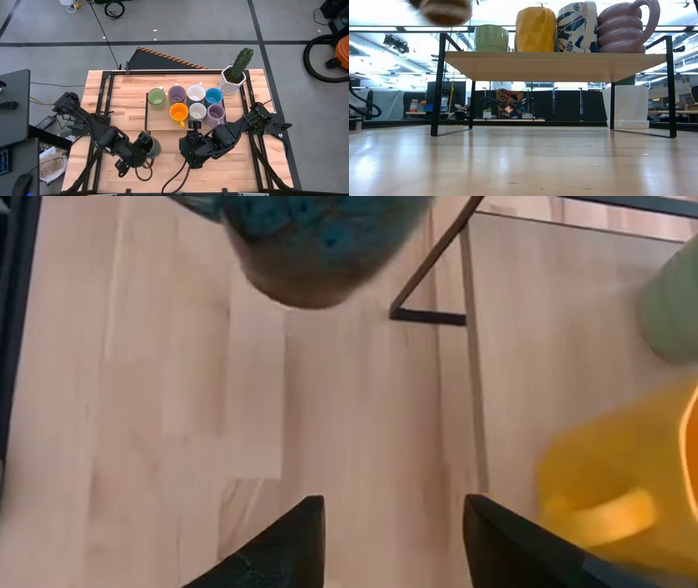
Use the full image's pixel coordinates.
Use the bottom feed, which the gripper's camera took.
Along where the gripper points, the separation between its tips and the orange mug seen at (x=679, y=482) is 0.047 meters.
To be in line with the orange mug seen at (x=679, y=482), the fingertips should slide 0.101 meters right.
